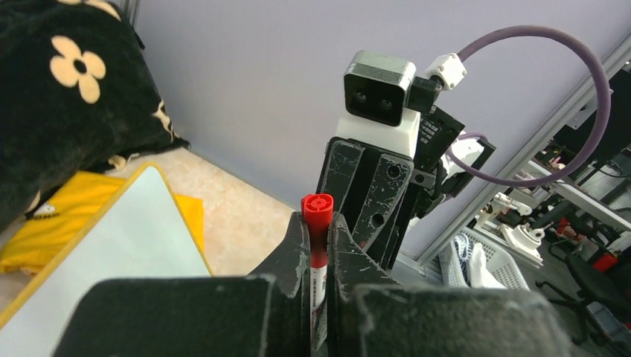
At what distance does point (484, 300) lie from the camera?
3.2cm

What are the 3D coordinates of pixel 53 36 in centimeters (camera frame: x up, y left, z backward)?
(23.1, 43.3, -51.6)

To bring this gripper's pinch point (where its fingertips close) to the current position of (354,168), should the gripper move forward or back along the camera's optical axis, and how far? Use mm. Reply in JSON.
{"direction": "forward", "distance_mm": 63}

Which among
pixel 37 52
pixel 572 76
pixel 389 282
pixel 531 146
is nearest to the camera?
pixel 389 282

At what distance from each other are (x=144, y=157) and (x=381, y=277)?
0.82 meters

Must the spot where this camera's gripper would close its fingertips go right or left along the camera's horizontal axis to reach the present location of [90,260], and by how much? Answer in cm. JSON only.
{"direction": "left", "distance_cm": 21.5}

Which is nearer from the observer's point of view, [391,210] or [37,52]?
[391,210]

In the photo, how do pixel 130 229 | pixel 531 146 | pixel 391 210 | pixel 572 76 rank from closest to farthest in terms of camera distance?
1. pixel 391 210
2. pixel 130 229
3. pixel 572 76
4. pixel 531 146

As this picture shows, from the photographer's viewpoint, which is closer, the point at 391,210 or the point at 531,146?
the point at 391,210

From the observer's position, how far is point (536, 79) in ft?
2.28

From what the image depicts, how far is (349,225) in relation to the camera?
0.21 metres

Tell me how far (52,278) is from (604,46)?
96.5 centimetres

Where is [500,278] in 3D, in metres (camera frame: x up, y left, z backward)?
(-0.320, -0.575, -1.020)

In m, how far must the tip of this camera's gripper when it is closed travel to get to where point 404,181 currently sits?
0.08

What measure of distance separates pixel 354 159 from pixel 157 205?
1.016 feet

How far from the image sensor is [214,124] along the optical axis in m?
0.91

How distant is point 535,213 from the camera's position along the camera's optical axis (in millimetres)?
1280

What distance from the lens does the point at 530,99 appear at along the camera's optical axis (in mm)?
714

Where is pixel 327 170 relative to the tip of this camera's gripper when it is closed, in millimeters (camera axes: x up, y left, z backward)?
(25, -5, -68)

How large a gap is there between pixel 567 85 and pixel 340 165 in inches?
28.77

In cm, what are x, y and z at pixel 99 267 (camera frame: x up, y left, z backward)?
(-8.6, 21.4, -30.7)

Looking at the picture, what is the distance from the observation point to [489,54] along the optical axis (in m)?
0.69

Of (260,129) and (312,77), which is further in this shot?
(260,129)

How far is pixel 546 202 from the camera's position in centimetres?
120.0

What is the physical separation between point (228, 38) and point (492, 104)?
65.2 cm

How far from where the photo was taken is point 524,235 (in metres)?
1.34

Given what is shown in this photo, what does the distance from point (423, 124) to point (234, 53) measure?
673 mm
